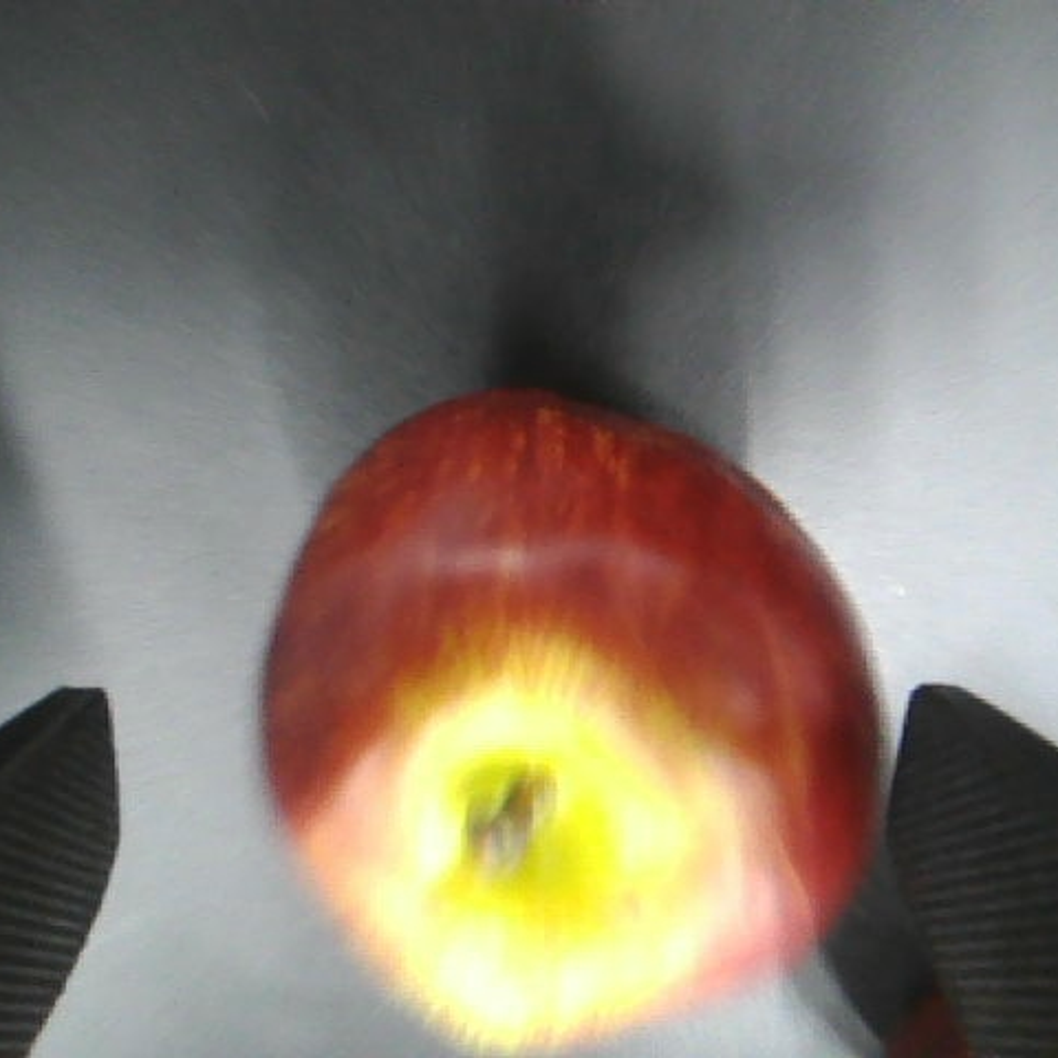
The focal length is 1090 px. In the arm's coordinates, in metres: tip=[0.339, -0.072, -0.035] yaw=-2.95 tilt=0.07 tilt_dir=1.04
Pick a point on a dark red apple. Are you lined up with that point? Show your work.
Dark red apple: pixel (565, 660)
Where the gripper would land: (508, 777)
Gap right in the picture ≈ 0.005 m
Gap up in the picture ≈ 0.022 m
Picture right, in the arm's axes = (cos(yaw), sin(yaw)) = (cos(-2.95), sin(-2.95)) = (-0.982, -0.190)
Picture up, in the arm's axes = (-sin(yaw), cos(yaw)) = (0.190, -0.982)
Move = gap right · picture right + gap up · picture up = 0.005 · (-0.982, -0.190) + 0.022 · (0.190, -0.982) = (-0.001, -0.023) m
New position = tip + move = (0.339, -0.072) + (-0.001, -0.023) = (0.338, -0.095) m
Distance to move = √((-0.001)² + (-0.023)²) = 0.023 m
Lined up (within 0.02 m)? 0.023 ≥ 0.02, so no
